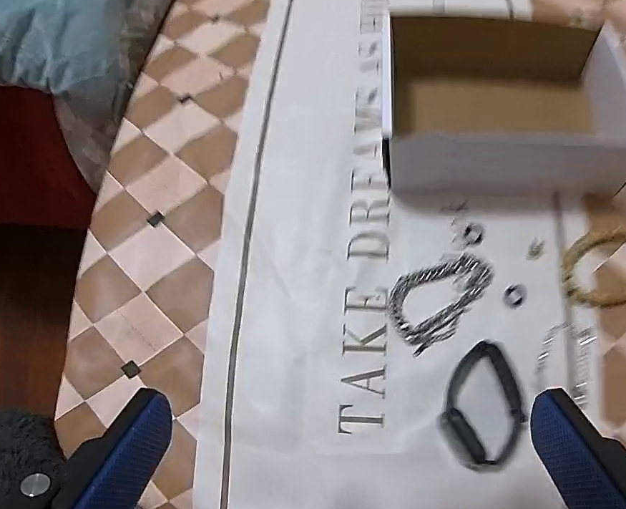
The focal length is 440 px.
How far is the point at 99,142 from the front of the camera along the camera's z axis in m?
0.473

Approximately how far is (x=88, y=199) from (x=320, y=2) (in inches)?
15.84

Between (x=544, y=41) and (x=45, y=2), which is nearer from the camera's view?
(x=544, y=41)

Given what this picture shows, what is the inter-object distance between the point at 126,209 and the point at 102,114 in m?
0.172

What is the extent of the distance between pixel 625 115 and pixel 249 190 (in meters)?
0.287

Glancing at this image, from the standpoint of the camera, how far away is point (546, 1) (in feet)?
1.174

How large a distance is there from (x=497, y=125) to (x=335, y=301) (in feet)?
0.611

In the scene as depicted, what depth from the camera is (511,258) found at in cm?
27.8

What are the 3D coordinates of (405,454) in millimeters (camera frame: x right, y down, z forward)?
(56, 124, 248)

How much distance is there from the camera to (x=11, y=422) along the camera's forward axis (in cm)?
27.0

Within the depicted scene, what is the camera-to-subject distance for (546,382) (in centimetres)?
24.5

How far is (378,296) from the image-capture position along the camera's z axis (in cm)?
28.6

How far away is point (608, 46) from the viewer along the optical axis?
24.8 cm

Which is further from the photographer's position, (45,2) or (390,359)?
(45,2)

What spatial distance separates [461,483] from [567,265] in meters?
0.163

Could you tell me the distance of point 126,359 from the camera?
0.303 meters

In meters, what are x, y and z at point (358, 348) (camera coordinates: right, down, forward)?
(0.029, 0.060, 0.277)

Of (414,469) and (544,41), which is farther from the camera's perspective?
(544,41)

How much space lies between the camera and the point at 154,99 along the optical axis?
392 mm

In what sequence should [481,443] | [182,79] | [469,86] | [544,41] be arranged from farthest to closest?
[182,79], [469,86], [544,41], [481,443]

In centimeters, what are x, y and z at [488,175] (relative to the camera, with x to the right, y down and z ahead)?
(11.6, -5.4, 27.4)

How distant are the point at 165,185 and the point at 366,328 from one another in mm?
202

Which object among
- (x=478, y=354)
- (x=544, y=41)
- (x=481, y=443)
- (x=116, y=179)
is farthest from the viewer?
(x=116, y=179)
